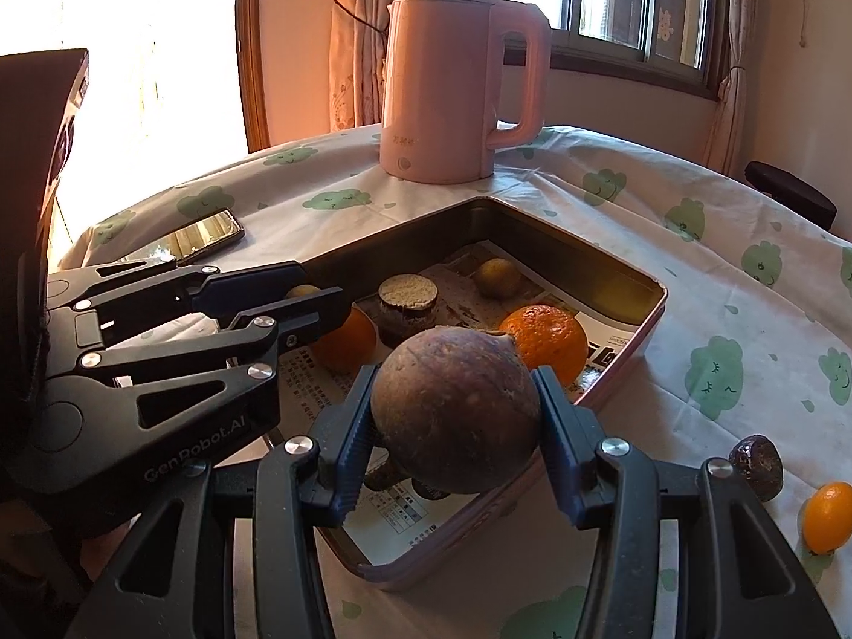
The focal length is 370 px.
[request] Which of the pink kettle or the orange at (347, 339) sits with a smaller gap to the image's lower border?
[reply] The orange
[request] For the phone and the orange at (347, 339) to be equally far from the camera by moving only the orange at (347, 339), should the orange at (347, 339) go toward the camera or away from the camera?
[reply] Away from the camera
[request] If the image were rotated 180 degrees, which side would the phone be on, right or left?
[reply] Right
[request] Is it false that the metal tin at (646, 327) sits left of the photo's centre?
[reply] Yes
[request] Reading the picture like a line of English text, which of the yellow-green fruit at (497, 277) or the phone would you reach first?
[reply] The phone
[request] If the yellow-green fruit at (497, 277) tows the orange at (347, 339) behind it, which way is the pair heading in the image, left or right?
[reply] Right
